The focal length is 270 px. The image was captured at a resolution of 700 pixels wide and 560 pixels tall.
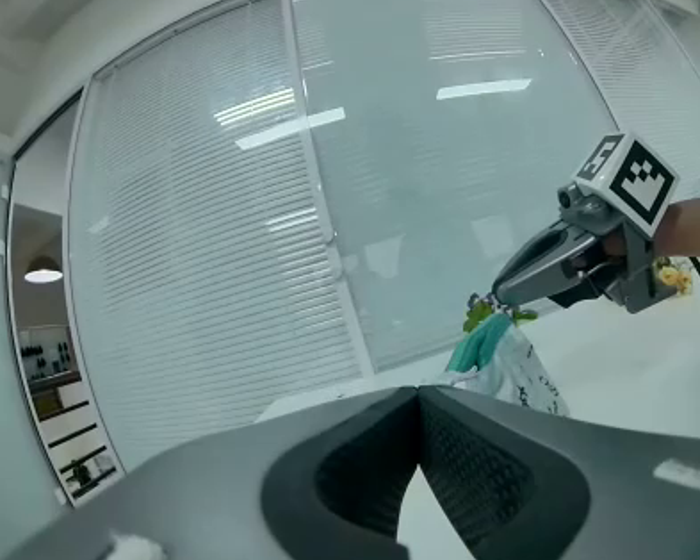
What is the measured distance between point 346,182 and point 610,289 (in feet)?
2.208

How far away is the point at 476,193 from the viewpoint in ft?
2.194

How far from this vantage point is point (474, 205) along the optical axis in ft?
2.195

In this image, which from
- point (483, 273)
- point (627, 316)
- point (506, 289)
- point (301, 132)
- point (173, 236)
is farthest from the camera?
point (173, 236)

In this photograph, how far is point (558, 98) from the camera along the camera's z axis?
2.039 ft

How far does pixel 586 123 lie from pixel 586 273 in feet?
3.015

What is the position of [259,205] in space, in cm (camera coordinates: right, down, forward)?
(-27.0, -20.9, 77.8)

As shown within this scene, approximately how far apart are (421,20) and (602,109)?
77.6 cm

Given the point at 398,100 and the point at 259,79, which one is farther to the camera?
the point at 259,79

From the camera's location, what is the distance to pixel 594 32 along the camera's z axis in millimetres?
582

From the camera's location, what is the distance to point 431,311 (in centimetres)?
68.4

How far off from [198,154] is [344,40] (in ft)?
2.070

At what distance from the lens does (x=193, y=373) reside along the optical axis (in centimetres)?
80.6

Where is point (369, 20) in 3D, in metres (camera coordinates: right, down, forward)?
(0.012, -0.941, 0.739)

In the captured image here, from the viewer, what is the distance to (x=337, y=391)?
26.17 inches

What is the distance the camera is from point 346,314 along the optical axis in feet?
2.341

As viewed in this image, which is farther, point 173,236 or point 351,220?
point 173,236

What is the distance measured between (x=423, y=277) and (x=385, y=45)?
802mm

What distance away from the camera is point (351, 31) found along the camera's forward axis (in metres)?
0.748

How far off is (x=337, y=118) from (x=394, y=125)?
0.175 m

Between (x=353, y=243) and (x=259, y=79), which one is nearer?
(x=353, y=243)

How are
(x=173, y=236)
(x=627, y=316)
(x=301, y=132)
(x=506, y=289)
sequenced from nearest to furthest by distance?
1. (x=506, y=289)
2. (x=627, y=316)
3. (x=301, y=132)
4. (x=173, y=236)

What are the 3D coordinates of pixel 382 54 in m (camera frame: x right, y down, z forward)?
(0.067, -0.752, 0.726)
